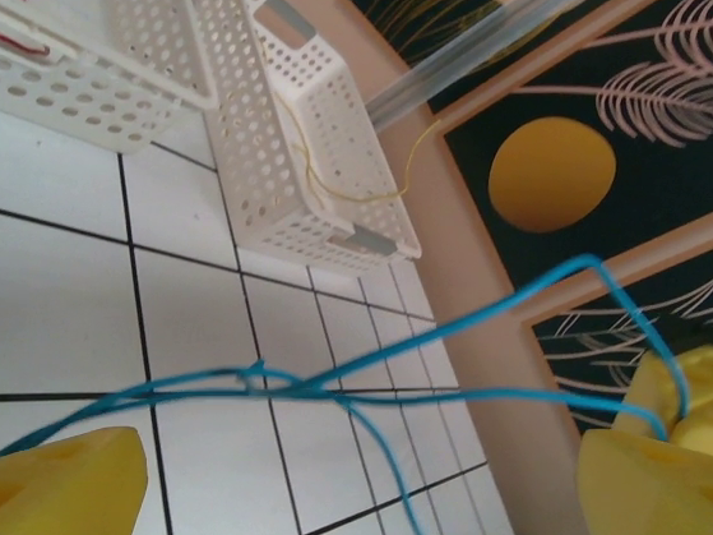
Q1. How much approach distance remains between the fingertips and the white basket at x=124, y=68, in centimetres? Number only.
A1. 22.1

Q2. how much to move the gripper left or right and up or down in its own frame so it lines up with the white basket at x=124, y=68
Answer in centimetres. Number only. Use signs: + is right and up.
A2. -12.7, 4.9

